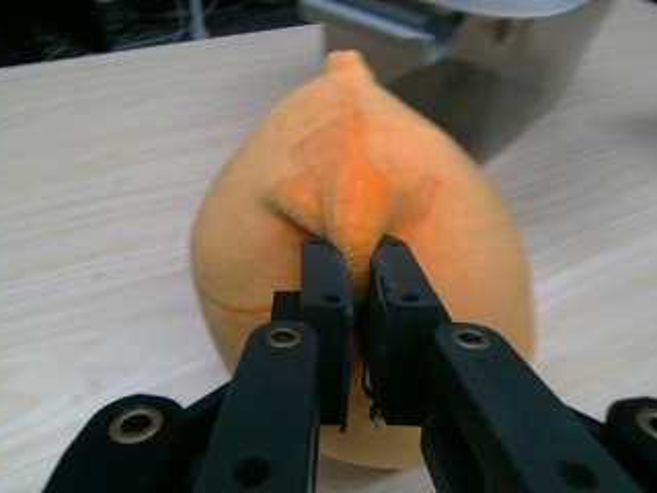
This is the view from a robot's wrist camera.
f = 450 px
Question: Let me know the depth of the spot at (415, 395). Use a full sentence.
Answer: From where the picture was taken, the spot at (415, 395) is about 8.2 cm away.

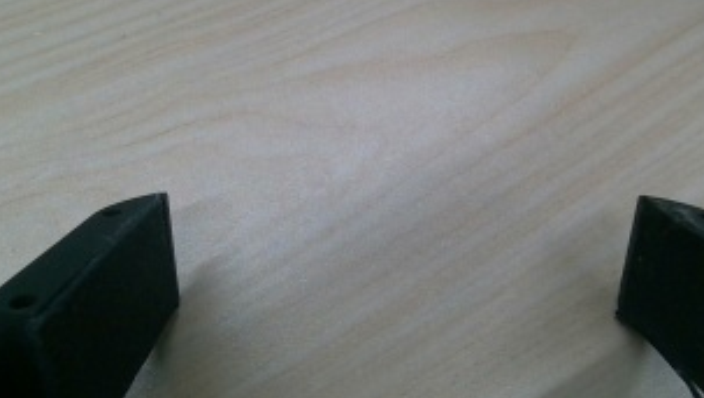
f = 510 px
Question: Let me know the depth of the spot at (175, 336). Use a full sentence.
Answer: From where the picture was taken, the spot at (175, 336) is about 10.0 cm away.

